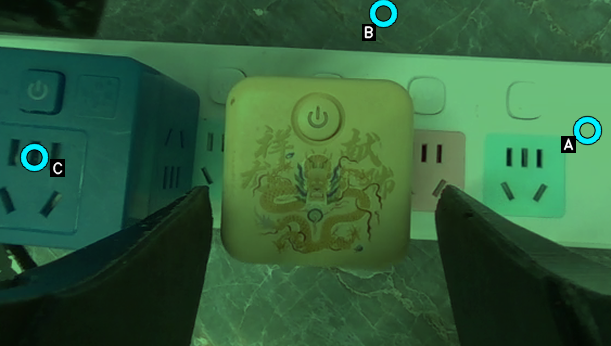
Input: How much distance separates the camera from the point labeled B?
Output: 0.224 m
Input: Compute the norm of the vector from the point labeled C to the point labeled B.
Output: 0.162 m
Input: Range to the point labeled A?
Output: 0.188 m
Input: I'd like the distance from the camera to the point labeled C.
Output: 0.142 m
